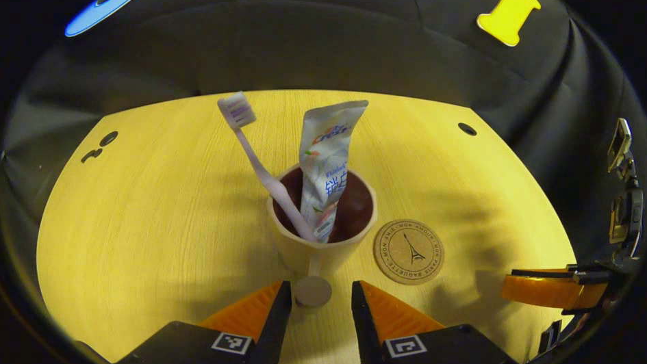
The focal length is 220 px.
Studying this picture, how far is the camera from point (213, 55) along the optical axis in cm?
31.5

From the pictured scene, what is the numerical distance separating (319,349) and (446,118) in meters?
0.561

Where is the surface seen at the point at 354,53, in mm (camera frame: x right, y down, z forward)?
(60, -292, 364)

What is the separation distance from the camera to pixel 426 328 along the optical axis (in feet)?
0.242

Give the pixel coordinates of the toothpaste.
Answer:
[327, 162]

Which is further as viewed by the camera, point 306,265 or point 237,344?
point 306,265

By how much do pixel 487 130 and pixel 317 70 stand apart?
0.480m

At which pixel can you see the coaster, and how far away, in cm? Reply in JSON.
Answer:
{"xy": [409, 252], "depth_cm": 22.8}

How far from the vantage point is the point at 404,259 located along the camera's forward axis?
0.222 m

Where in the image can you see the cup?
(322,237)

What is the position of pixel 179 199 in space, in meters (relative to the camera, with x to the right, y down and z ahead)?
(-0.189, 0.024, 0.243)

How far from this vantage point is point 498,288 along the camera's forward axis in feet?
0.637

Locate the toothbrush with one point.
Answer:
(244, 142)

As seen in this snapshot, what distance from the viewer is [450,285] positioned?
20.1 cm

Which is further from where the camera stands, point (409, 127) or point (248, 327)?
point (409, 127)

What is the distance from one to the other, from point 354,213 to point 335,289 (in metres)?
0.094

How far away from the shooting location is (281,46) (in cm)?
33.3

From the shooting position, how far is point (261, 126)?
0.356m

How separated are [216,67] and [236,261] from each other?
0.401 meters

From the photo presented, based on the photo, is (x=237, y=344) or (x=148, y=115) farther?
(x=148, y=115)

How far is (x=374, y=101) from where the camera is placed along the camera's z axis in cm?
44.5

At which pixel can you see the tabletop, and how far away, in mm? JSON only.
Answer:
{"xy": [149, 224], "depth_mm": 212}
